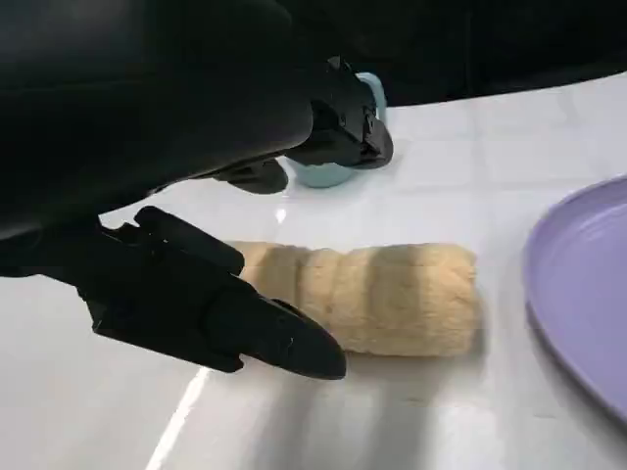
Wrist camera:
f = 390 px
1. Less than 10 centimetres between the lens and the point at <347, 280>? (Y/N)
N
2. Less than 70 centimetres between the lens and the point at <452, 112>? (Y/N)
Y
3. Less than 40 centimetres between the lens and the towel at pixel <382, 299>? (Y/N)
Y
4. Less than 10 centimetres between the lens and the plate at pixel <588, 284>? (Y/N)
N
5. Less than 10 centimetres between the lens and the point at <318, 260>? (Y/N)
N
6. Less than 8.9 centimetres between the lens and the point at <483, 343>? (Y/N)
N
